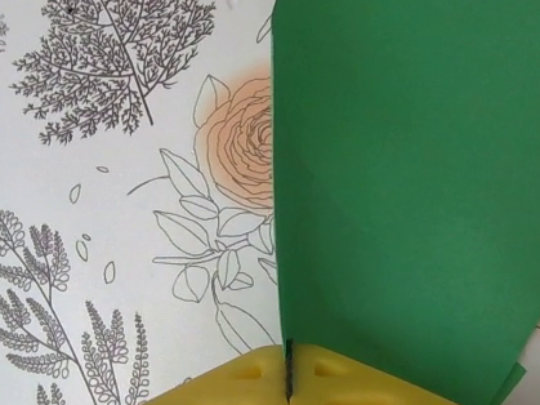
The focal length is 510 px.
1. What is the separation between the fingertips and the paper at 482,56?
8.9 centimeters
